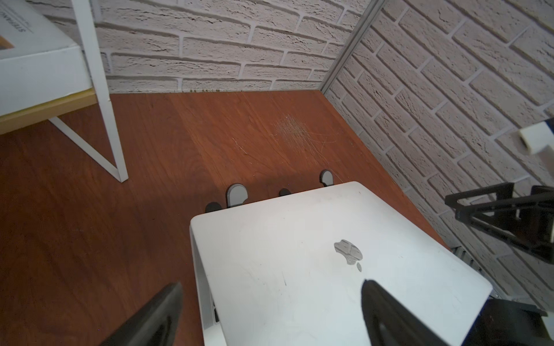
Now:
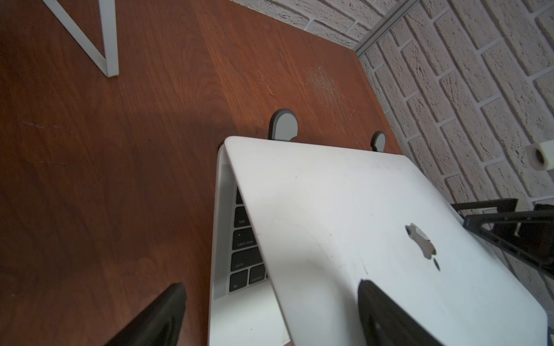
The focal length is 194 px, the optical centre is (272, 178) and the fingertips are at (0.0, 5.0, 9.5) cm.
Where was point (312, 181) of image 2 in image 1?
[253, 233]
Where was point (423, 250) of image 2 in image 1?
[348, 259]
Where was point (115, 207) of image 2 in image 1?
[134, 274]
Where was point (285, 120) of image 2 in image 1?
[236, 190]
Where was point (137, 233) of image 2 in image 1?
[151, 290]
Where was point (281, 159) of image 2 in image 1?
[231, 222]
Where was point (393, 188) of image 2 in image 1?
[331, 217]
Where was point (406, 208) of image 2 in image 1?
[338, 228]
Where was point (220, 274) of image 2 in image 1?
[206, 309]
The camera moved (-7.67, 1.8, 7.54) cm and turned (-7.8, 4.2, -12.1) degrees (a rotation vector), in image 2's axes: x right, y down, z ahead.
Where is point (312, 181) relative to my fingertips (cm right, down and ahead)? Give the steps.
In image 1: (253, 233)
Lens distortion: small
Without the rotation = (253, 233) rotated by (7.8, -4.2, 12.1) degrees = (231, 199)
Parallax in x = 231 − 312 = -81 px
Pixels from centre = 231 − 272 = -41 px
Depth = (focal length × move right − pixels from centre × move ahead) ÷ parallax = (194 × (-7.67) − (-41) × 7.54) ÷ (-81) = (-1487.98 − (-309.14)) ÷ (-81) = -1178.84 ÷ (-81) = 14.6 cm
Right of the camera = (x − centre x) × depth ÷ focal length = (312 − 272) × 14.6 ÷ 194 = 3.0 cm
Down from the camera = (y − centre y) × depth ÷ focal length = (181 − 178) × 14.6 ÷ 194 = 0.2 cm
Offset = (right, down, depth) − fingertips = (3.0, 0.2, 14.6) − (0.0, 5.0, 9.5) = (3.0, -4.8, 5.1) cm
Between the fingers? no
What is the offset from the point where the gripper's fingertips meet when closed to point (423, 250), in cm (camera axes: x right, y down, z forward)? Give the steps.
In image 1: (348, 259)
Lens distortion: small
Without the rotation = (348, 259) rotated by (7.8, -4.2, 12.1) degrees = (314, 240)
Parallax in x = 314 − 423 = -109 px
Pixels from centre = 314 − 272 = 42 px
Depth = (focal length × move right − pixels from centre × move ahead) ÷ parallax = (194 × (-7.67) − 42 × 7.54) ÷ (-109) = (-1487.98 − 316.68) ÷ (-109) = -1804.66 ÷ (-109) = 16.6 cm
Right of the camera ≈ 12.9 cm
Down from the camera ≈ 5.8 cm
Offset = (right, down, depth) − fingertips = (12.9, 5.8, 16.6) − (0.0, 5.0, 9.5) = (12.9, 0.8, 7.1) cm
Between the fingers? no
